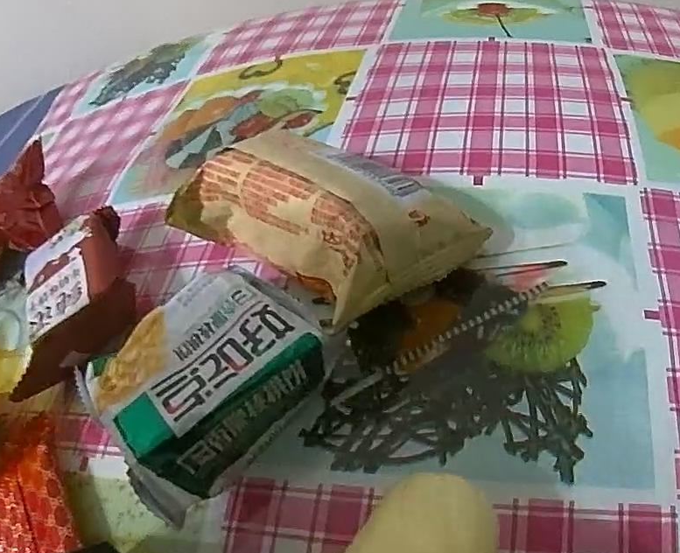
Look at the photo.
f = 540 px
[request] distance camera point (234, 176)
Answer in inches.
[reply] 7 in
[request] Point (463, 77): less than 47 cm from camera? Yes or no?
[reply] yes
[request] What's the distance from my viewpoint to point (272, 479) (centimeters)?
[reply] 14 cm
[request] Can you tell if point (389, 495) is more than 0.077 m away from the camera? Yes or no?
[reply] yes
